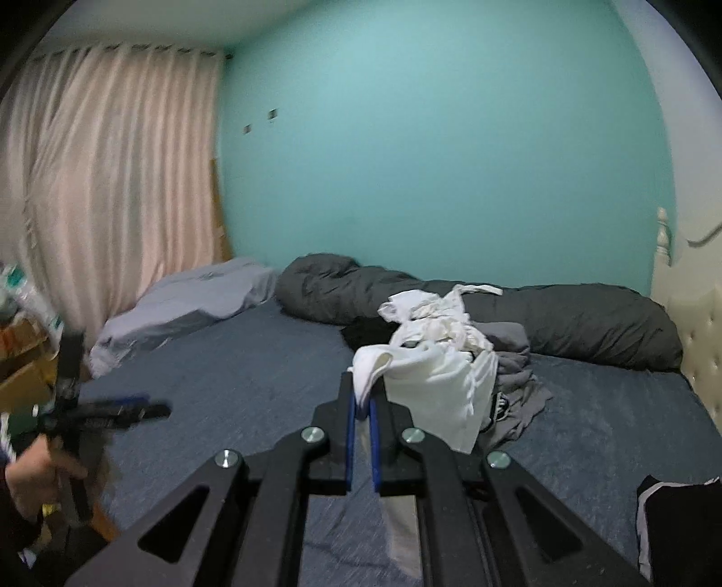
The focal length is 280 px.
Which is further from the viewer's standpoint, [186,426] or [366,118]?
[366,118]

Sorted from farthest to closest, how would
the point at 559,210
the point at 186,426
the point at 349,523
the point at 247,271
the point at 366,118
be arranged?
the point at 247,271
the point at 366,118
the point at 559,210
the point at 186,426
the point at 349,523

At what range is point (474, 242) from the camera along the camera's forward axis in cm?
112.8

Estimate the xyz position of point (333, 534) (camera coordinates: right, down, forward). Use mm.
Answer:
(-46, 366, 345)

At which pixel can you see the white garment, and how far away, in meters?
(433, 389), 0.136 meters

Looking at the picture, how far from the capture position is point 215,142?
163.8cm

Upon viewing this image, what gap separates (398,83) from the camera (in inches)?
39.90

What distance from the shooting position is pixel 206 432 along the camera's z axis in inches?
21.72

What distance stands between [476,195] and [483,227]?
0.468ft

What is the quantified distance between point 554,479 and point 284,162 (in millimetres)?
1867

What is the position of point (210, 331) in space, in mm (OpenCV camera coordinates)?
(-670, 89, 1105)

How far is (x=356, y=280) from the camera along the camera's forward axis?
1.132 metres

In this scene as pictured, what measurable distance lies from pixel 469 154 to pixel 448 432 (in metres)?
1.216

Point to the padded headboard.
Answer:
(700, 343)

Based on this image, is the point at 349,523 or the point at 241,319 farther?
the point at 241,319

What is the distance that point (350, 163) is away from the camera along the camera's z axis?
4.249 feet

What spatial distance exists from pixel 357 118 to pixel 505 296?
1.117 metres

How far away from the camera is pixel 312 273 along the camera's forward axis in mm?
1233

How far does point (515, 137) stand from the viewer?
87.1 centimetres
